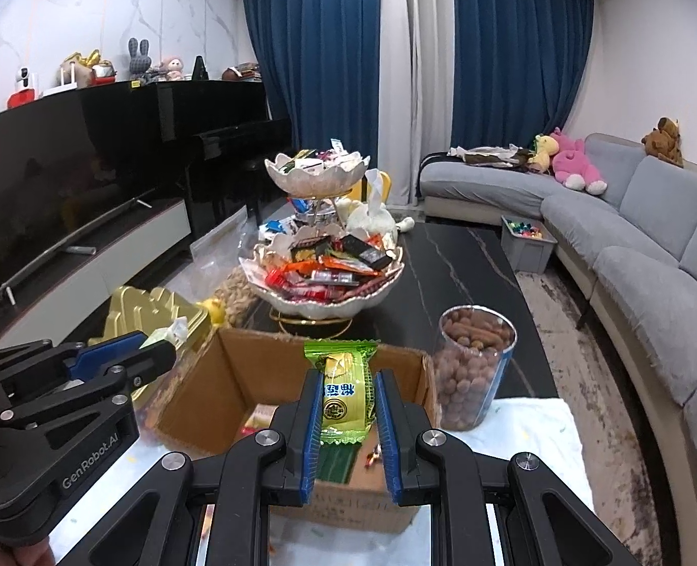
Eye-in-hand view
In this image, the depth of the point at (157, 393) is roughly 33 cm.
From the viewpoint of this photo, the point at (487, 251) is 83 cm away.
Of the point at (381, 284) and the point at (261, 203), the shallower in depth is the point at (381, 284).
From the viewpoint of this photo, the point at (554, 67) is 164 cm away.
